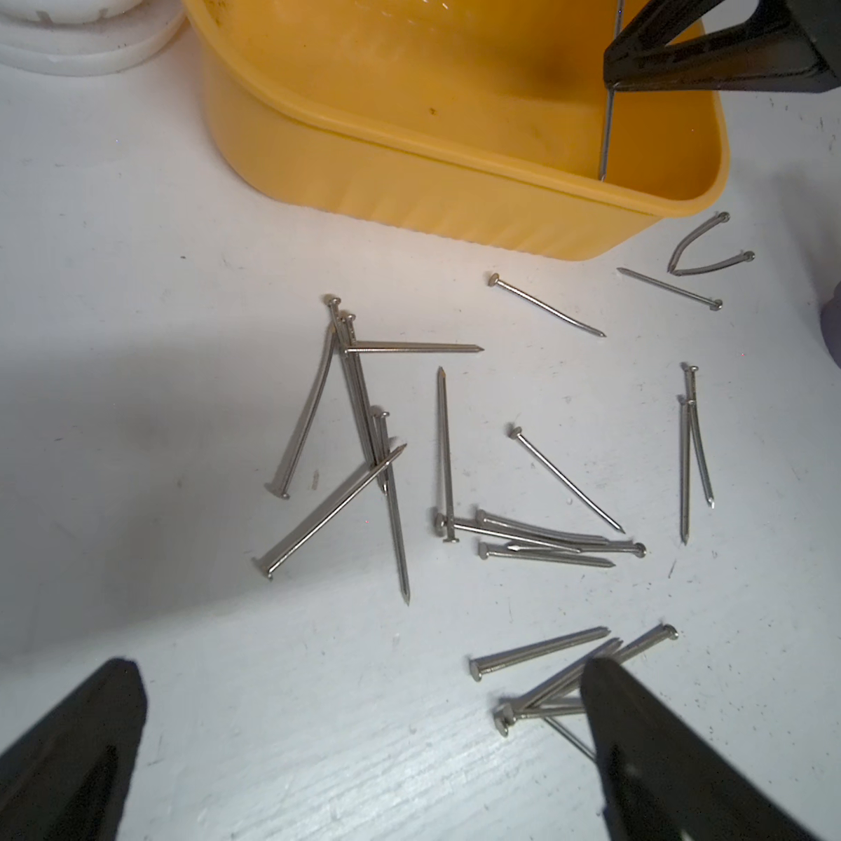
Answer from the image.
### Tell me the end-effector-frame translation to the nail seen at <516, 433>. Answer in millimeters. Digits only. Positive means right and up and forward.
(+71, -21, +133)

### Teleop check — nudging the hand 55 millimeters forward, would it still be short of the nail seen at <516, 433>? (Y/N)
Y

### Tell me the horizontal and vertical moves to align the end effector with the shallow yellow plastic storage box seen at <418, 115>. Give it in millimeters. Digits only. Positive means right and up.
(+27, +107)

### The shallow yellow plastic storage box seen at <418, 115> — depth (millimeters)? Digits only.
248

